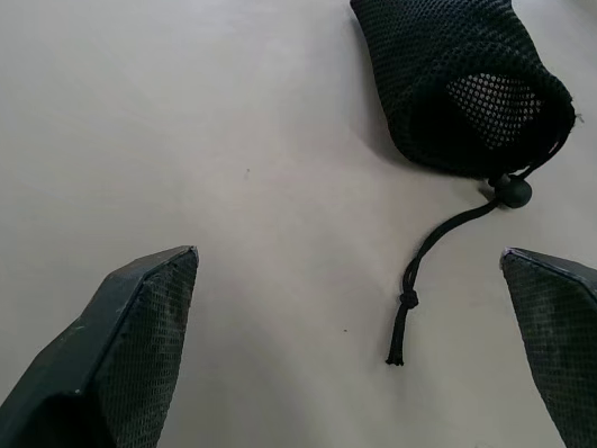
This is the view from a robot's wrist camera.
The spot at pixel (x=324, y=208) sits 17.0 cm from the camera.
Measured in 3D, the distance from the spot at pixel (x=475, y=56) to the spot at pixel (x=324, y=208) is 8.3 cm.
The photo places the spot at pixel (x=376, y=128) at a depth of 20.5 cm.
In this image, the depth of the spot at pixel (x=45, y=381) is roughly 5.7 cm.
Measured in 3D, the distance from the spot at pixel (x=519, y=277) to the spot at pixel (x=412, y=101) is 10.7 cm.
